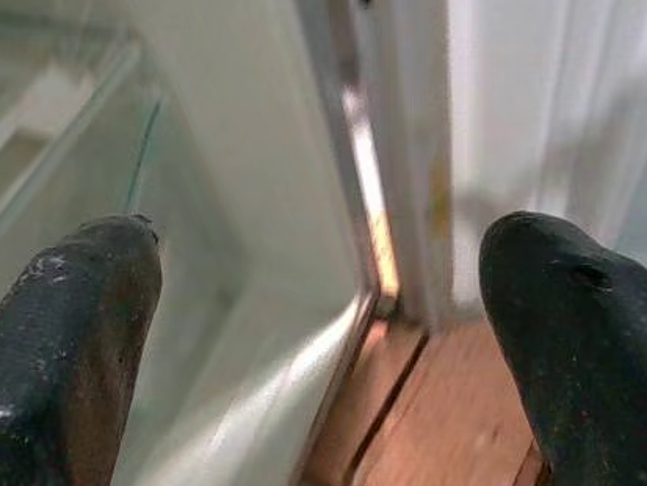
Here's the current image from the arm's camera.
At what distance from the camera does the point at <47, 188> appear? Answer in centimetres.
27.9 centimetres
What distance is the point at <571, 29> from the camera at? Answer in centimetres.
24.0 centimetres
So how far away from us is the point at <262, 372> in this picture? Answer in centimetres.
43.7 centimetres
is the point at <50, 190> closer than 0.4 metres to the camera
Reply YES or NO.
YES
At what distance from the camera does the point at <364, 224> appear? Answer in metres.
0.369 metres
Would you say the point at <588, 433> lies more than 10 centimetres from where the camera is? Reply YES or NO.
NO
